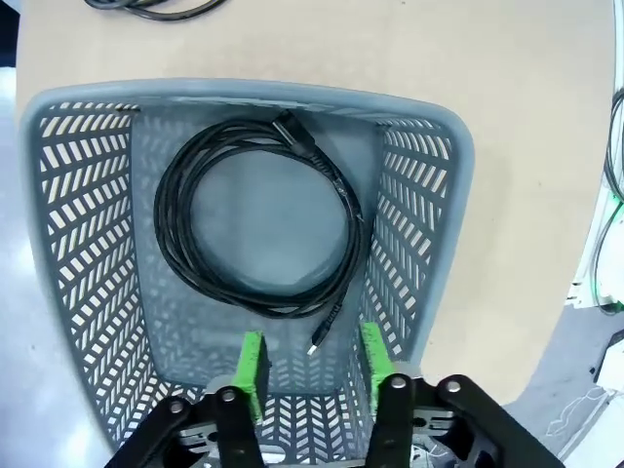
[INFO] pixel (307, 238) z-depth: 12 inches
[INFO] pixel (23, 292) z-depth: 12 inches
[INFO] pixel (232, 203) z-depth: 11 inches
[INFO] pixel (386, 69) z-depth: 10 inches
